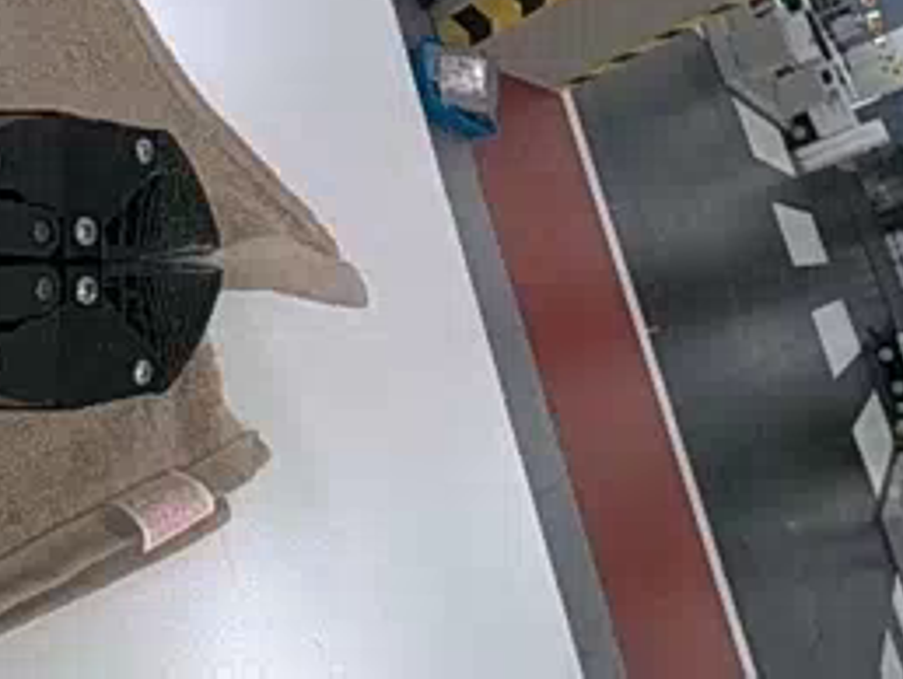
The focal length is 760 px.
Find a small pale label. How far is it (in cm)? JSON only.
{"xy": [169, 502], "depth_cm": 28.4}
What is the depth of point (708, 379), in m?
3.505
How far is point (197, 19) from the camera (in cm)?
37.3
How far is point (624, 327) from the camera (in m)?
2.906
